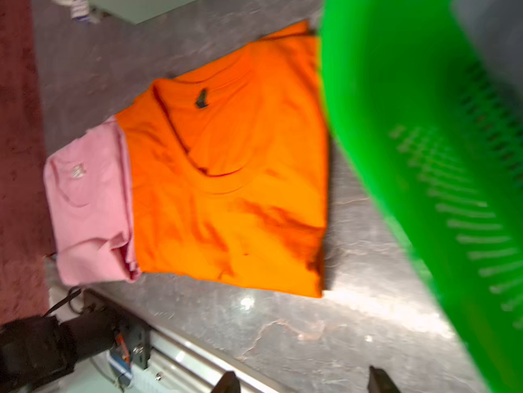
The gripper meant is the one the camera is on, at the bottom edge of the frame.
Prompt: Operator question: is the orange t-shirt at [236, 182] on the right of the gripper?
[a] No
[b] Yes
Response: a

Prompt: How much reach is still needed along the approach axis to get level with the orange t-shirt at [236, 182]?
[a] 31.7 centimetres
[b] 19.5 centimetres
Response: b

